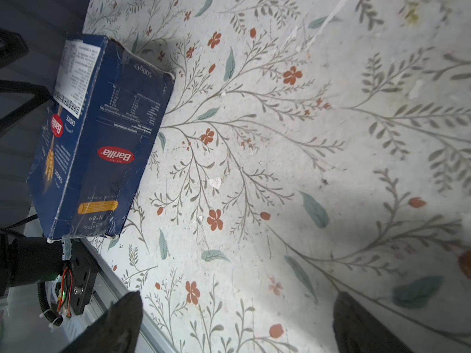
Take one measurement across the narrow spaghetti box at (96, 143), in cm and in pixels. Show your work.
True span ≈ 19.0 cm
Opposite edges: (70, 238), (123, 47)
Span in the image = sqrt((123 - 70)^2 + (238 - 47)^2) = 198 px
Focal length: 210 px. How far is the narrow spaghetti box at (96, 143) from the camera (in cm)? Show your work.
Depth = focal length * true span / span in the image = 210 * 19.0 / 198 = 20.2 cm
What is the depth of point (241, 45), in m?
0.193
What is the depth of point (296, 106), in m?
0.154
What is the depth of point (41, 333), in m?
0.365
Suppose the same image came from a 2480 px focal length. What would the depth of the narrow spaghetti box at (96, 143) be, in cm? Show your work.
Depth = focal length * true span / span in the image = 2480 * 19.0 / 198 = 238.0 cm
